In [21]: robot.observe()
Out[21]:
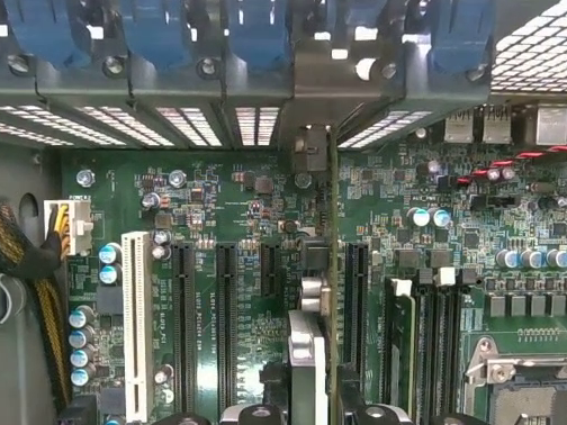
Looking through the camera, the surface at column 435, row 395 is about 8.6 inches away.
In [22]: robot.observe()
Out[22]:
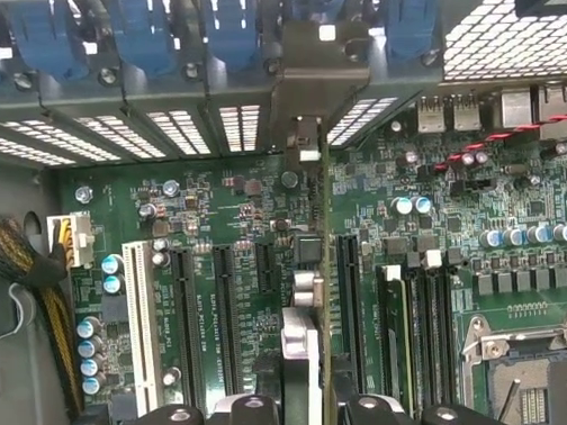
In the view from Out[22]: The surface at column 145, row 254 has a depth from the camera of 8.3 inches.
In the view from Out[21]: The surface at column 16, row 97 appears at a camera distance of 4.0 inches.
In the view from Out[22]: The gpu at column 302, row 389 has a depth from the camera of 5.1 inches.
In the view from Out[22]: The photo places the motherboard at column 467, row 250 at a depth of 9.1 inches.
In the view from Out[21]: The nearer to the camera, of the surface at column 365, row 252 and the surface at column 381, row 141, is the surface at column 381, row 141.
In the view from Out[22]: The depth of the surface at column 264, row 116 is 5.7 inches.
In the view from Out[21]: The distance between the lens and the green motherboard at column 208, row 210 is 8.3 inches.
